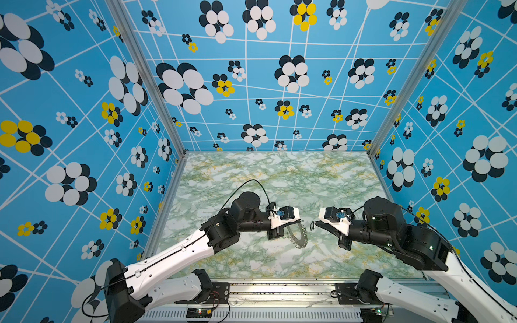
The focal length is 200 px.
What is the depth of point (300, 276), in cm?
79.2
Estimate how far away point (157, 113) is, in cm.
99.9
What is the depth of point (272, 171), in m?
1.134
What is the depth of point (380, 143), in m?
1.166
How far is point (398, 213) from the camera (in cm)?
42.1
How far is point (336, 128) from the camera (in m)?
1.133
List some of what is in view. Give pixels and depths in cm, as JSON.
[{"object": "aluminium front rail frame", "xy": [251, 302], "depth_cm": 73.2}]
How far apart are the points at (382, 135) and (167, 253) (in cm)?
118.3
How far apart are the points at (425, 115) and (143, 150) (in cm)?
124.8
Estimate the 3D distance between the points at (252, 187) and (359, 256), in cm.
58.6
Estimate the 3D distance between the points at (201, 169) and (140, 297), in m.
0.782
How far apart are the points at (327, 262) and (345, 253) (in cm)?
9.4
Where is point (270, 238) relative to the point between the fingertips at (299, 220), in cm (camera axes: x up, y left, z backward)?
-4.0, 9.2, 4.2
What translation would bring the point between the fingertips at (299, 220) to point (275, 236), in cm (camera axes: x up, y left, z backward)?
-2.5, 8.1, 7.3
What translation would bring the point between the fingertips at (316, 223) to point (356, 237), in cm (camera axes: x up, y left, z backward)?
-0.9, -7.7, 10.2
